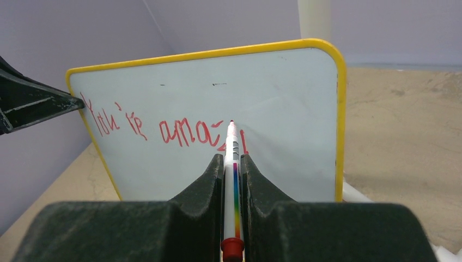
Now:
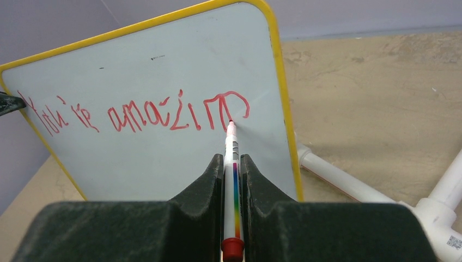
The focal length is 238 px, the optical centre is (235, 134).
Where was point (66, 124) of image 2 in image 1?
[117, 128]
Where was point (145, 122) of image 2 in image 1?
[193, 139]
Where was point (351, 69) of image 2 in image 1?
[390, 101]
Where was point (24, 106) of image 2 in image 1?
[83, 106]
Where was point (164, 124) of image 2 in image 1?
[213, 144]
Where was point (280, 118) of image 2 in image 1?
[331, 155]
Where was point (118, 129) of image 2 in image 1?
[166, 141]
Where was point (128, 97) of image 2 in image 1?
[182, 115]
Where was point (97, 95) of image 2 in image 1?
[153, 108]
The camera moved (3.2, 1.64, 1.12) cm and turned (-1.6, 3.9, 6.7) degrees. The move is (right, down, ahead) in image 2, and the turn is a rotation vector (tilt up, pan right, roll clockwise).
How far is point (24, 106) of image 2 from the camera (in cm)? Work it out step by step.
In image 1: (83, 106)
Lens distortion: small
With the camera's turn undone = (83, 106) rotated by (1.6, -3.9, -6.7) degrees = (56, 118)
Disparity in x = 56 − 24 = 32 px
Pixels from centre = 56 − 235 = -179 px
Depth = (focal length × move right − pixels from centre × move ahead) / disparity = (238 × 3.2 − (-179) × 1.12) / 32 = (761.6 − (-200.48)) / 32 = 962.08 / 32 = 30.1 cm
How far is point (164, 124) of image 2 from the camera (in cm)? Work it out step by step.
In image 1: (213, 144)
Lens distortion: small
With the camera's turn undone = (213, 144) rotated by (1.6, -3.9, -6.7) degrees = (198, 141)
Disparity in x = 198 − 164 = 34 px
Pixels from centre = 198 − 235 = -37 px
Depth = (focal length × move right − pixels from centre × move ahead) / disparity = (238 × 3.2 − (-37) × 1.12) / 34 = (761.6 − (-41.44)) / 34 = 803.04 / 34 = 23.6 cm
